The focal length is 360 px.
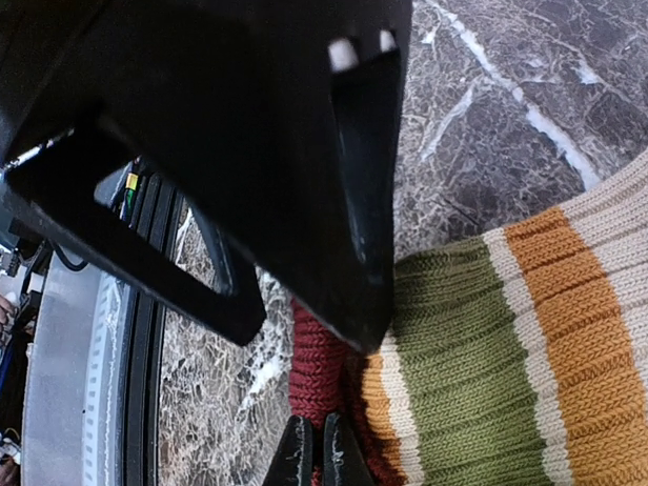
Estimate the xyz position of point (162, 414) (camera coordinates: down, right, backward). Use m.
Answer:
(0.088, -0.083, -0.158)

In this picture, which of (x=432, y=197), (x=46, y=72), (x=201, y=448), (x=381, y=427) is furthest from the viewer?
(x=201, y=448)

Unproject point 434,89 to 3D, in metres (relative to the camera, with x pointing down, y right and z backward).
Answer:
(-0.057, 0.042, -0.122)

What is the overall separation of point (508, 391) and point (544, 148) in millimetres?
68

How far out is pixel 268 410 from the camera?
11.8cm

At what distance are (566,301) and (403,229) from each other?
0.06 metres

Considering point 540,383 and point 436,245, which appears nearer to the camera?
point 540,383

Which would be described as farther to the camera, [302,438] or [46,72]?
[302,438]

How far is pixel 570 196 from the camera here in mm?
81

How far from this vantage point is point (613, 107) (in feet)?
0.25

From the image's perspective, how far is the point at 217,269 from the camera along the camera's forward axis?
0.320 ft

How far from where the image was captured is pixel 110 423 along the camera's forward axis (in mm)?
187

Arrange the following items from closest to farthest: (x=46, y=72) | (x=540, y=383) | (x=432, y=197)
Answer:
(x=46, y=72), (x=540, y=383), (x=432, y=197)

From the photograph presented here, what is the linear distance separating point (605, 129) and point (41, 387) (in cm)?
56.4

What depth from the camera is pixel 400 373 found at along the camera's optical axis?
0.279 ft

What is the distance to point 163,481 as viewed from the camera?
141 millimetres

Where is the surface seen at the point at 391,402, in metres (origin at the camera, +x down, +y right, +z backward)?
(0.040, 0.017, -0.084)

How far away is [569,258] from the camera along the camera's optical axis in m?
0.07

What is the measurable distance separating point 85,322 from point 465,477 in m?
0.32

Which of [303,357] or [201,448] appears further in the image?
[201,448]

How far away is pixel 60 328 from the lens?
1.102 feet

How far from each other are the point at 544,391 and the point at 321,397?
2.15 inches

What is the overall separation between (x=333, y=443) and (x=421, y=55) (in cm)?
14.3
